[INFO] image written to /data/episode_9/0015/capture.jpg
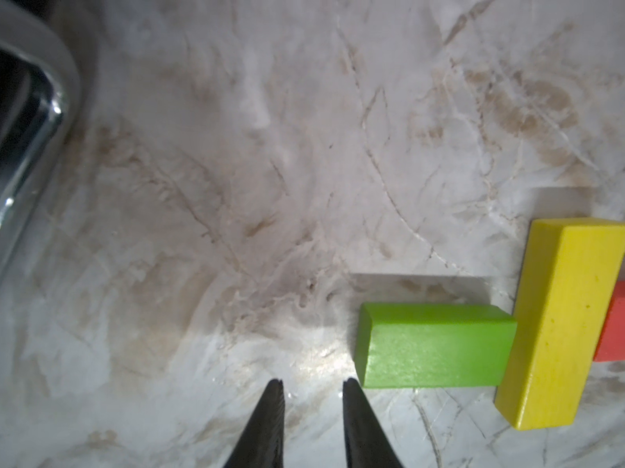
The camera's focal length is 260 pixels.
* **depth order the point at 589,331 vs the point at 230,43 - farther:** The point at 589,331
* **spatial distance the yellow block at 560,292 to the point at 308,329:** 10.0 cm
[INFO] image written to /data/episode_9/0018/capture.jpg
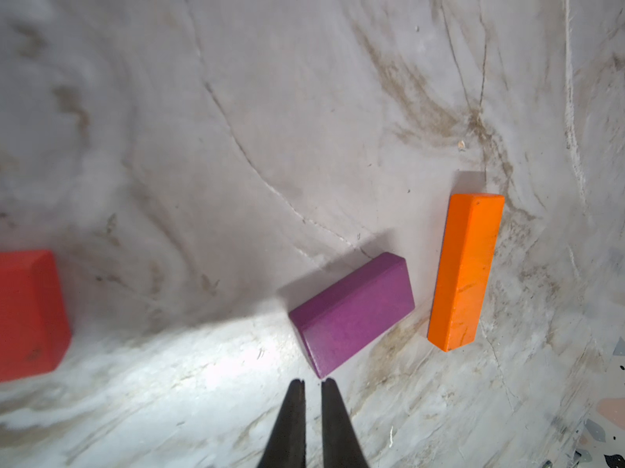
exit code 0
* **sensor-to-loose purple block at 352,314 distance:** 11.6 cm
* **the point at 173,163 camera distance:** 8.5 cm
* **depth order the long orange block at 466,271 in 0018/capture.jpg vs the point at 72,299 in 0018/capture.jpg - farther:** The long orange block at 466,271 in 0018/capture.jpg
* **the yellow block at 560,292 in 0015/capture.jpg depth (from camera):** 10.1 cm
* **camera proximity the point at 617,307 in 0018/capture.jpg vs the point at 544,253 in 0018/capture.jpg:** The point at 544,253 in 0018/capture.jpg
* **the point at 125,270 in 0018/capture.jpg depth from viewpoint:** 8.5 cm
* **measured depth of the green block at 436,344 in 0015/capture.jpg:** 10.0 cm
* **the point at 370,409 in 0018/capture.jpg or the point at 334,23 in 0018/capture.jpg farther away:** The point at 370,409 in 0018/capture.jpg
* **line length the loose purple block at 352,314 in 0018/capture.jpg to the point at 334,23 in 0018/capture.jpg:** 10.8 cm
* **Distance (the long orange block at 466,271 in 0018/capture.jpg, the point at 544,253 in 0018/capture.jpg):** 12.7 cm
